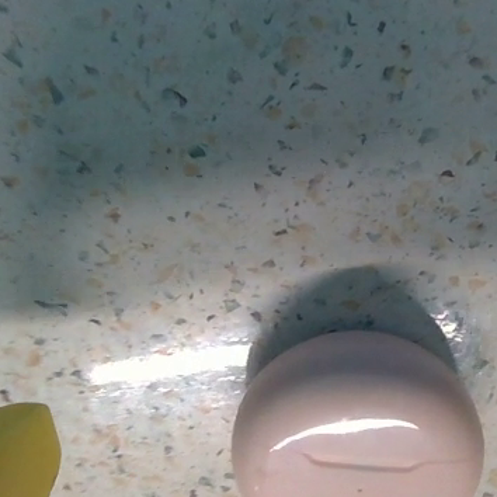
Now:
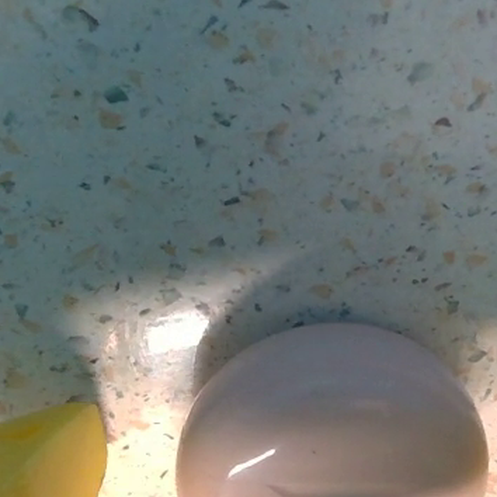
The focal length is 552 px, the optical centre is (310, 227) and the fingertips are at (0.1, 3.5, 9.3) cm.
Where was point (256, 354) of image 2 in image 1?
[298, 352]
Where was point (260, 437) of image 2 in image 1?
[297, 417]
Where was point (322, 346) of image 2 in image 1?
[348, 348]
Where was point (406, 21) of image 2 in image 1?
[416, 98]
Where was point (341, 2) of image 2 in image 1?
[366, 84]
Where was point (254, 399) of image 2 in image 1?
[293, 387]
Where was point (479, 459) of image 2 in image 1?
[479, 452]
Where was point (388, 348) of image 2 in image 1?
[401, 352]
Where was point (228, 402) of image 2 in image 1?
[273, 389]
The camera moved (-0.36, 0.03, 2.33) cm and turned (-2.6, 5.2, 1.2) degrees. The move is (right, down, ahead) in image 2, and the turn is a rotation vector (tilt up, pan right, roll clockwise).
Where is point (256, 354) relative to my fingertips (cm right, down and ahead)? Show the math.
Same point in image 1: (298, 352)
Lens distortion: small
Without the rotation = (298, 352) rotated by (2.6, -5.2, -1.2) degrees = (250, 327)
Disparity in y = 327 − 354 = -27 px
Pixels from centre = 327 − 227 = 100 px
Depth = (focal length × move down − pixels from centre × move ahead) ÷ disparity = (552 × 0.03 − 100 × 2.33) ÷ (-27) = (16.56 − 233) ÷ (-27) = -216.44 ÷ (-27) = 8.0 cm
Right of the camera = (x − centre x) × depth ÷ focal length = (256 − 310) × 8.0 ÷ 552 = -0.8 cm
Down from the camera = (y − centre y) × depth ÷ focal length = (354 − 227) × 8.0 ÷ 552 = 1.8 cm
From the fingertips = (right, down, depth) − fingertips = (-0.8, 1.8, 8.0) − (0.1, 3.5, 9.3) = (-0.9, -1.7, -1.3) cm
Between the fingers? no
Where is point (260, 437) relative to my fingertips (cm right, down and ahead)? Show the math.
Same point in image 1: (297, 417)
Lens distortion: small
Without the rotation = (297, 417) rotated by (2.6, -5.2, -1.2) degrees = (251, 391)
Disparity in y = 391 − 437 = -46 px
Pixels from centre = 391 − 227 = 164 px
Depth = (focal length × move down − pixels from centre × move ahead) ÷ disparity = (552 × 0.03 − 164 × 2.33) ÷ (-46) = (16.56 − 382.12) ÷ (-46) = -365.56 ÷ (-46) = 7.9 cm
Right of the camera = (x − centre x) × depth ÷ focal length = (260 − 310) × 7.9 ÷ 552 = -0.7 cm
Down from the camera = (y − centre y) × depth ÷ focal length = (437 − 227) × 7.9 ÷ 552 = 3.0 cm
From the fingertips = (right, down, depth) − fingertips = (-0.7, 3.0, 7.9) − (0.1, 3.5, 9.3) = (-0.8, -0.5, -1.4) cm
Between the fingers? yes
